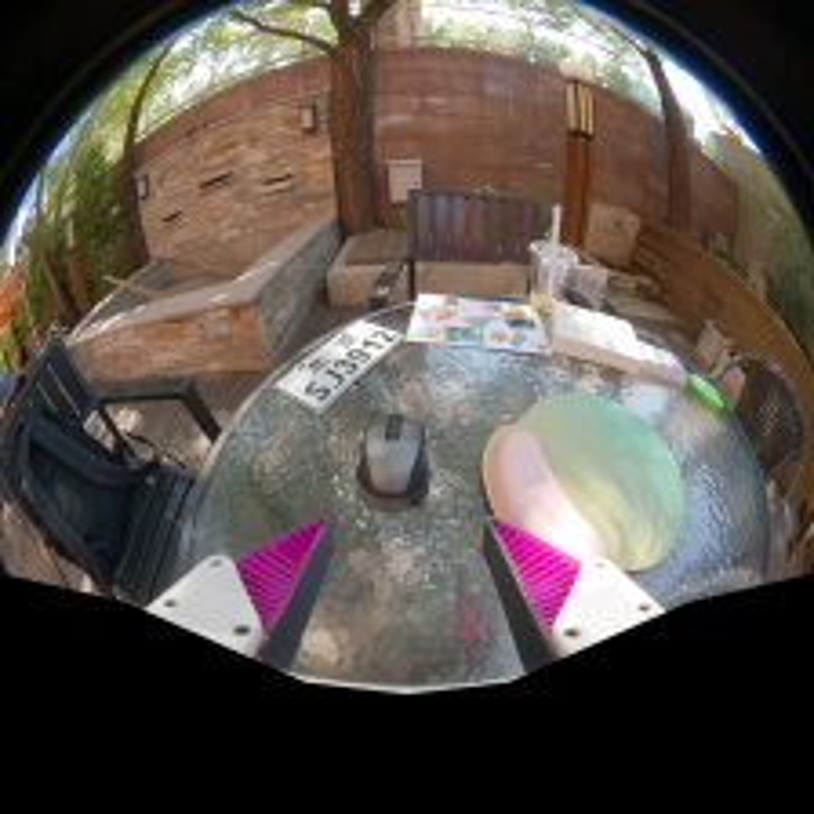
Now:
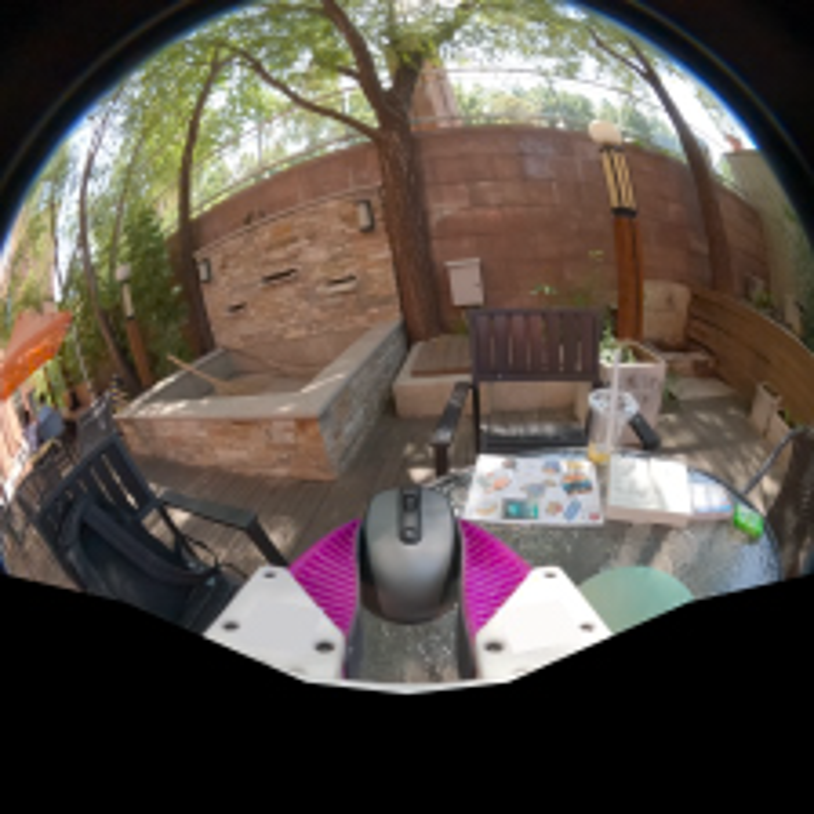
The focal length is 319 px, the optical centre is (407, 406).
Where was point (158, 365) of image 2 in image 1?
[95, 289]
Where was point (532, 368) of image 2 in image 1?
[470, 247]
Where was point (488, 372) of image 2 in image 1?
[426, 249]
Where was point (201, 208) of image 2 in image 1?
[145, 133]
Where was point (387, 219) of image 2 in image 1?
[331, 121]
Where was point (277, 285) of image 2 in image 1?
[213, 189]
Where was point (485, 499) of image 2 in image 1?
[427, 326]
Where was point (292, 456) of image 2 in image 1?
[226, 347]
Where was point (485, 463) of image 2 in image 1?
[425, 299]
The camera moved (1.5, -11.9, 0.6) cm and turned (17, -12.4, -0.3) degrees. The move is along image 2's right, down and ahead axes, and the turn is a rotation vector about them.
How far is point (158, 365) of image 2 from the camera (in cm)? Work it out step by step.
Same point in image 1: (95, 289)
Lens distortion: too large to triangulate
Depth by eye ≈ 318.1 cm
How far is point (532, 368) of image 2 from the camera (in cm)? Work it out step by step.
Same point in image 1: (470, 247)
Lens distortion: too large to triangulate
Depth by eye ≈ 106.6 cm
